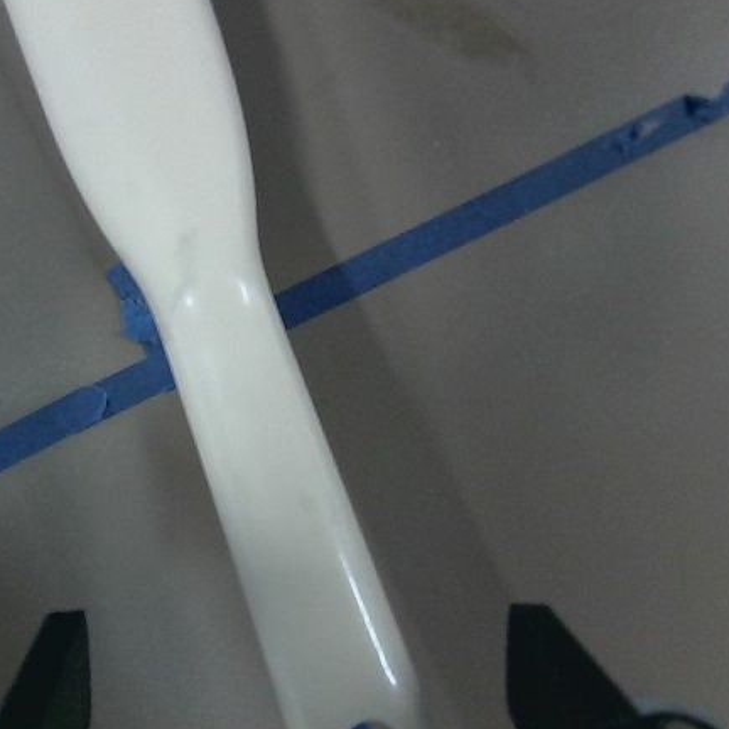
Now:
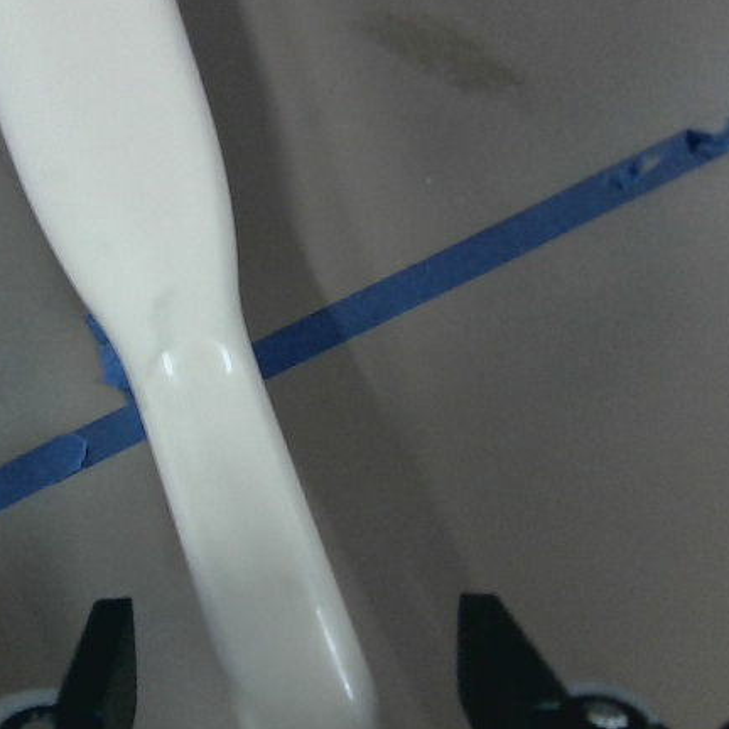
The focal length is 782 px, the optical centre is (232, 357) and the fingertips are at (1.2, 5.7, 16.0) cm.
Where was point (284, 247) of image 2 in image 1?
[297, 206]
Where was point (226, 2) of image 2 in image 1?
out of view
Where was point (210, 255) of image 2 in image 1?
[231, 199]
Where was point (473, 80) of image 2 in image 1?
[478, 48]
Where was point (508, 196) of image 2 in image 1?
[512, 159]
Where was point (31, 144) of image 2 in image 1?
[59, 91]
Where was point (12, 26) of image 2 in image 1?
out of view
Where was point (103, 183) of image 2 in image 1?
[132, 132]
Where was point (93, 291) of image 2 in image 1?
[119, 231]
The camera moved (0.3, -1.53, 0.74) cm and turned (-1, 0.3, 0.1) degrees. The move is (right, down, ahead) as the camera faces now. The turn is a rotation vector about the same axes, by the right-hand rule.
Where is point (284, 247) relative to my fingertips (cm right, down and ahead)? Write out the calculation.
In image 1: (297, 206)
Lens distortion: small
Without the rotation = (297, 206) rotated by (1, -0.3, -0.1) degrees = (293, 192)
Parallax in y = 192 - 247 = -55 px
Pixels from centre = 192 - 357 = -165 px
Depth = (focal length × move down - pixels from centre × move ahead) / parallax = (782 × (-1.53) - (-165) × 0.74) / (-55) = (-1196.46 - (-122.1)) / (-55) = -1074.36 / (-55) = 19.5 cm
Right of the camera = (x - centre x) × depth / focal length = (284 - 232) × 19.5 / 782 = 1.3 cm
Down from the camera = (y - centre y) × depth / focal length = (247 - 357) × 19.5 / 782 = -2.7 cm
Offset = (right, down, depth) - fingertips = (1.3, -2.7, 19.5) - (1.2, 5.7, 16.0) = (0.1, -8.4, 3.5) cm
Would the fingertips close on that exact spot? no
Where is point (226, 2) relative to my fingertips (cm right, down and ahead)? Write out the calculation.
In image 1: out of view, so can't triangulate
Depth ≈ 19.3 cm
Right of the camera = (x - centre x) × depth / focal length = (226 - 232) × 19.3 / 782 = -0.1 cm
Down from the camera = (y - centre y) × depth / focal length = (2 - 357) × 19.3 / 782 = -8.8 cm
Offset = (right, down, depth) - fingertips = (-0.1, -8.8, 19.3) - (1.2, 5.7, 16.0) = (-1.3, -14.5, 3.3) cm
Would the fingertips close on that exact spot? no
